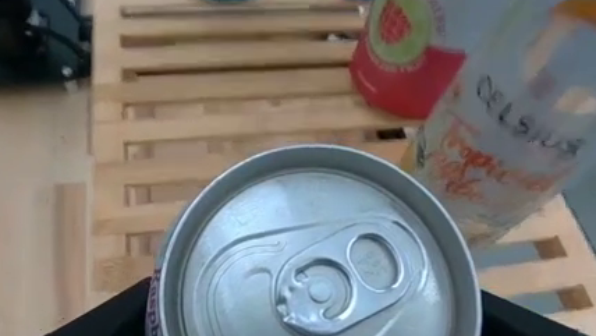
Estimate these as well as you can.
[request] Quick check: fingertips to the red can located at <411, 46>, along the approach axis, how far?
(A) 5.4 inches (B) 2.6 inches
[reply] A
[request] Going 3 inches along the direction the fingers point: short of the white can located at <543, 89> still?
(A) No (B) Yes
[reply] A
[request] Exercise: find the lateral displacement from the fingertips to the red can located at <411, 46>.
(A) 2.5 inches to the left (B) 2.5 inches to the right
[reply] B
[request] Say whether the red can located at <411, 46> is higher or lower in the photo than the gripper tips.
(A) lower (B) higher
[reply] B
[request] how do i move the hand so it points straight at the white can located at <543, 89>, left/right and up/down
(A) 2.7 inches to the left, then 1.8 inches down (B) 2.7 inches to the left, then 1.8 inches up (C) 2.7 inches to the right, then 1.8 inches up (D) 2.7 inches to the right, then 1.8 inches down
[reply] C
